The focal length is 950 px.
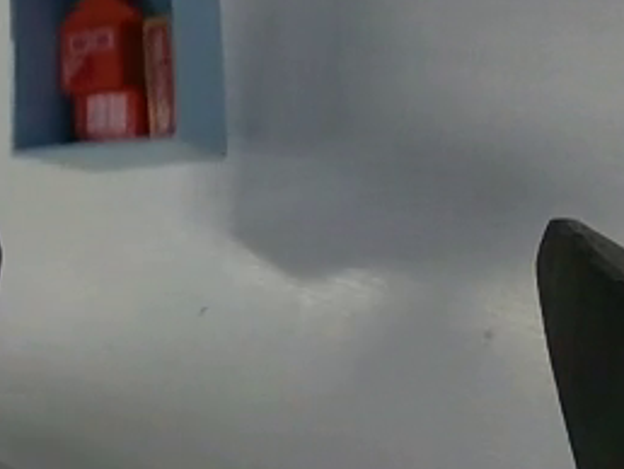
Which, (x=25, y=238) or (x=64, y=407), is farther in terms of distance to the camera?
(x=25, y=238)

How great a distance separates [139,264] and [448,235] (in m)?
0.170

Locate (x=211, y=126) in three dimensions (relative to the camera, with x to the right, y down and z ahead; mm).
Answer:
(-43, -46, 401)

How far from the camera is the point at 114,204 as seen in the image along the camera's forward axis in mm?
523

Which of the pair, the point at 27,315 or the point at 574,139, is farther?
the point at 27,315

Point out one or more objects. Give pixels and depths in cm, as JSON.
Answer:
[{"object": "wood blocks", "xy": [100, 42], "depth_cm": 40.4}]

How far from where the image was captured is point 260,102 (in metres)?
0.496

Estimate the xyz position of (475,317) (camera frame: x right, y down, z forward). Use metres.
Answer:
(0.071, 0.036, 0.424)

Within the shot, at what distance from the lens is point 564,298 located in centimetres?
13.7

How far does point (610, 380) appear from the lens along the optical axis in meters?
0.118

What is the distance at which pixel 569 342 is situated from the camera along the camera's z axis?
0.443ft

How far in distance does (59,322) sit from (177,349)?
79mm

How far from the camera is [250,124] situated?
496 millimetres

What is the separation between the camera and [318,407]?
1.470 ft

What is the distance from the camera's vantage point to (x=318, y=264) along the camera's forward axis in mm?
463

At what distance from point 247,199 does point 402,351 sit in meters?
0.113

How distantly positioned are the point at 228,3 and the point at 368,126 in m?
0.118

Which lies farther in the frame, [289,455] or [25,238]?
[25,238]
